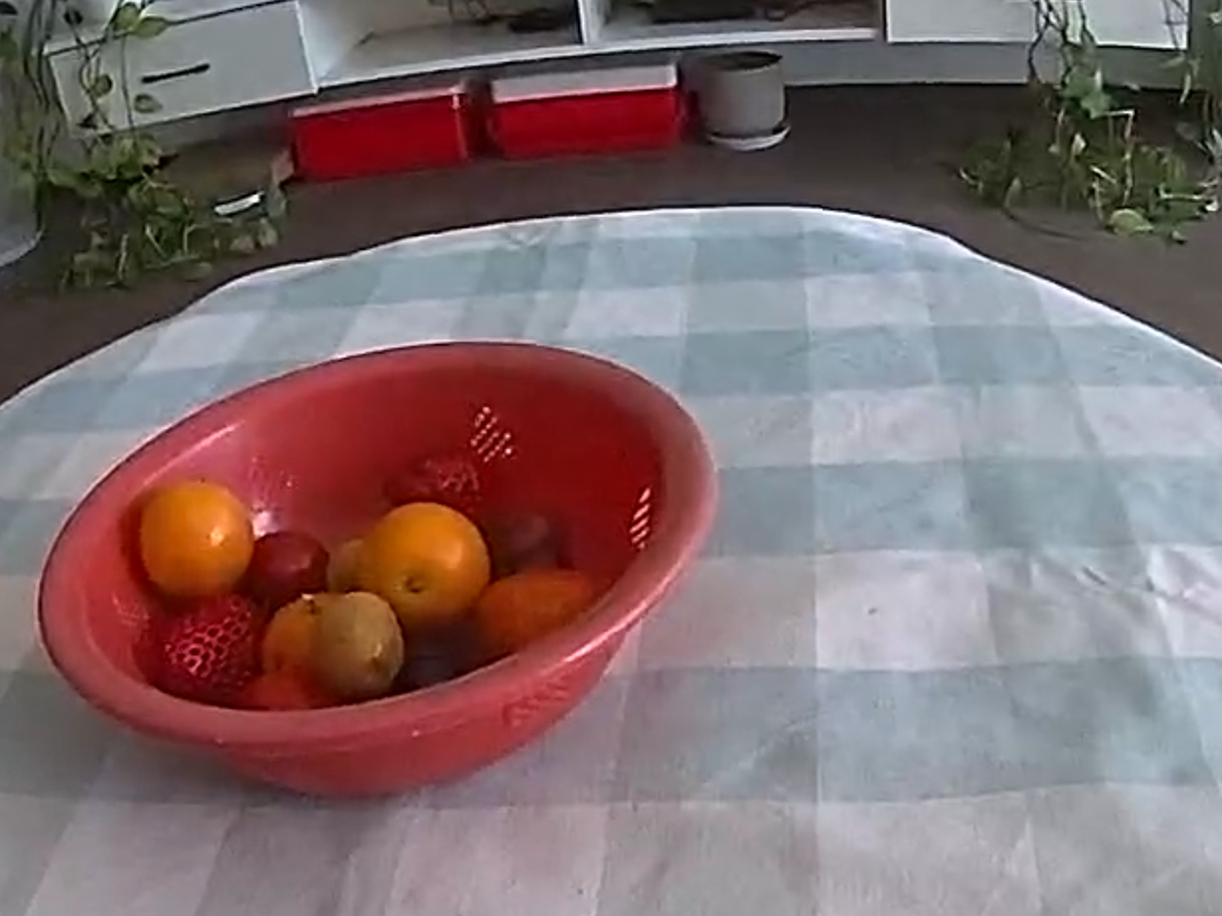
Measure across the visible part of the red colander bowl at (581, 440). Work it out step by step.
Actual span ~ 18.2 cm
Edge pixels: (60, 675), (713, 467)
Apparent span = sqrt((713 - 60)**2 + (675 - 467)**2) = 685 px
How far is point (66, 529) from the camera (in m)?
0.335
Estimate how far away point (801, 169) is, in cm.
198.3
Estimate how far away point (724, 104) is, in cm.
203.7
